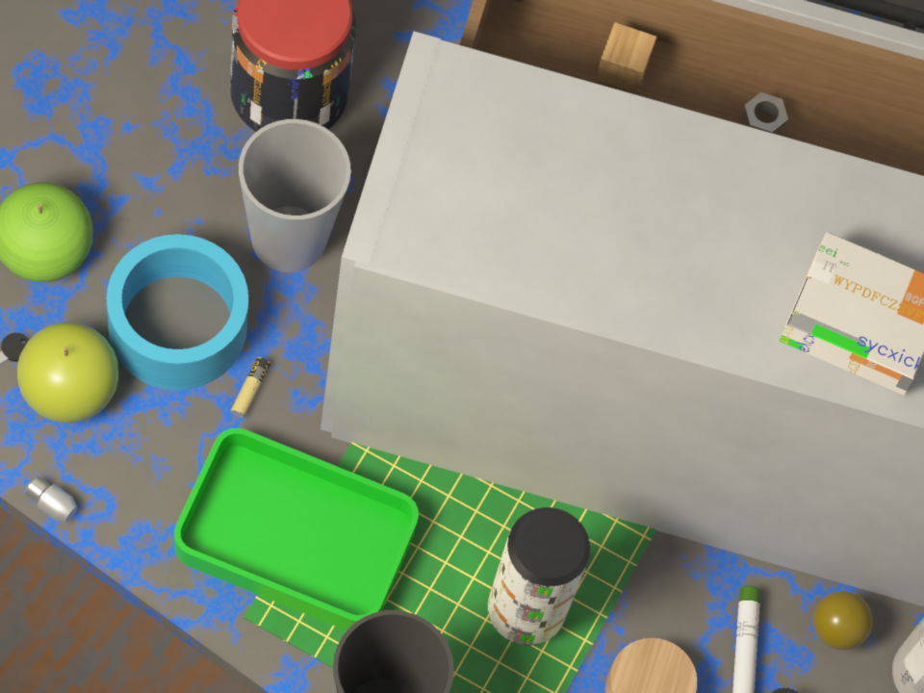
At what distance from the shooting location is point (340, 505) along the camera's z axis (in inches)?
76.77

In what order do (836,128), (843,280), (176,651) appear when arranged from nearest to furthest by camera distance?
(843,280), (836,128), (176,651)

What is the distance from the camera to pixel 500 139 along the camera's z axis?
1.758 metres

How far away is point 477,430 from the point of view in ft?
6.214

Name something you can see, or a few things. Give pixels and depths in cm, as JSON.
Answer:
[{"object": "cup", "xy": [293, 185], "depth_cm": 201.2}, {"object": "ball", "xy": [842, 620], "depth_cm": 191.5}]

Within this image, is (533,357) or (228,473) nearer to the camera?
(533,357)

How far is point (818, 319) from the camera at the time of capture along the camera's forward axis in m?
1.700

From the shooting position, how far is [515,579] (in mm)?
1823

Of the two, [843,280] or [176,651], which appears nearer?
[843,280]

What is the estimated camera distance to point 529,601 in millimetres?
1839

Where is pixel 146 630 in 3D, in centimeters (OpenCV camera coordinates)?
(-31.2, 28.2, 284.2)

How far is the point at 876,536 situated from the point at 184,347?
1.619ft

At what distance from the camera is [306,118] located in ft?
6.644

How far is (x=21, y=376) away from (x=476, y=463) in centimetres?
31.2

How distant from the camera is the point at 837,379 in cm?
171.5

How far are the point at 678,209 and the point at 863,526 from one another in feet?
0.870

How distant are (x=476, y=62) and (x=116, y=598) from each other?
120.9 centimetres

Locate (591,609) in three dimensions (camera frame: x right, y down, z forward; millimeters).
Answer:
(88, 178, 1940)
